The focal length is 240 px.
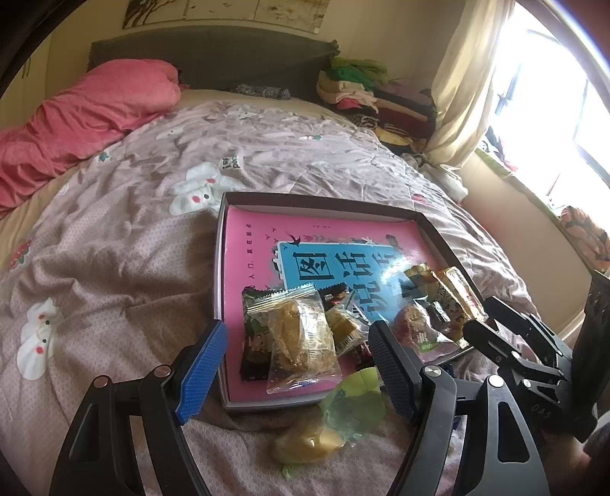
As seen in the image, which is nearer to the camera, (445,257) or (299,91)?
(445,257)

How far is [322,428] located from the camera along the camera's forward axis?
4.58 inches

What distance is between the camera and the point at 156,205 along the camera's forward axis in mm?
241

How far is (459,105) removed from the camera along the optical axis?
1.129 m

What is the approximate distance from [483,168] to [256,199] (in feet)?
6.122

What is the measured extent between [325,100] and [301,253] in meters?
1.743

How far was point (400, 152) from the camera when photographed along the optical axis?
1.500m

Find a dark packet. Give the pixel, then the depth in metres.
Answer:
(252,343), 0.160 metres

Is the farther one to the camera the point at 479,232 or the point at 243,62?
the point at 243,62

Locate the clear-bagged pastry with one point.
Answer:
(301, 340)

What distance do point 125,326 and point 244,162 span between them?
13.42 inches

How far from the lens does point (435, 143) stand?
1400mm

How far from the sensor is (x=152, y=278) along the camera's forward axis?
0.171 meters

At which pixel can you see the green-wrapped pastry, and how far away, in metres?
(332, 431), 0.121 metres

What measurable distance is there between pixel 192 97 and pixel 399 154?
4.776 feet

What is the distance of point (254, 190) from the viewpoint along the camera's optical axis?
335mm

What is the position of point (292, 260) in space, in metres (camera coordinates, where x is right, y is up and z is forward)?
(-0.008, 0.001, 0.245)

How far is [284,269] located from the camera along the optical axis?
0.769ft

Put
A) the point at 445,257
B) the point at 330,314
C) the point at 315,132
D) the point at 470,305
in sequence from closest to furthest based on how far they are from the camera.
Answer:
the point at 330,314 → the point at 470,305 → the point at 445,257 → the point at 315,132

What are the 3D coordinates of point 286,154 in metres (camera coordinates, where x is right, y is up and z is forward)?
(-0.030, 0.234, 0.477)
